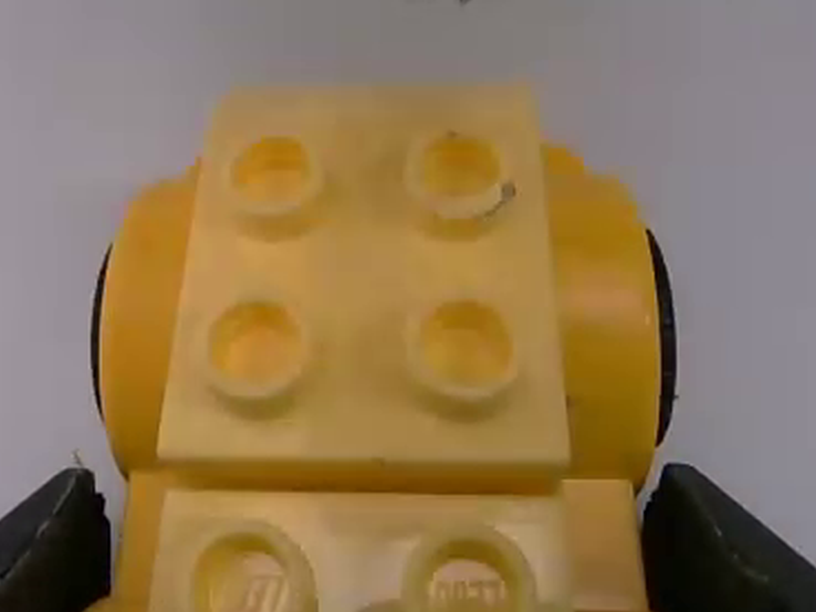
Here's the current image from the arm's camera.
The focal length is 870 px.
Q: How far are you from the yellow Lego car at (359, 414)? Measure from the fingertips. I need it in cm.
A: about 3 cm
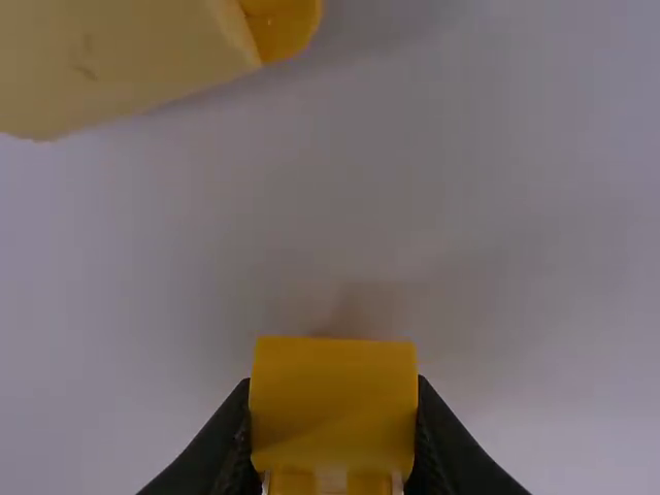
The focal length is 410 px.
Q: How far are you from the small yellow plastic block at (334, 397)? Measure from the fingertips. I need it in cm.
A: about 2 cm
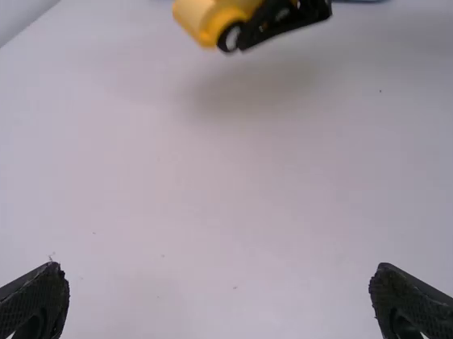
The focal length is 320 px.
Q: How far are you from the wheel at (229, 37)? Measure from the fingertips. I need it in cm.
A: about 20 cm
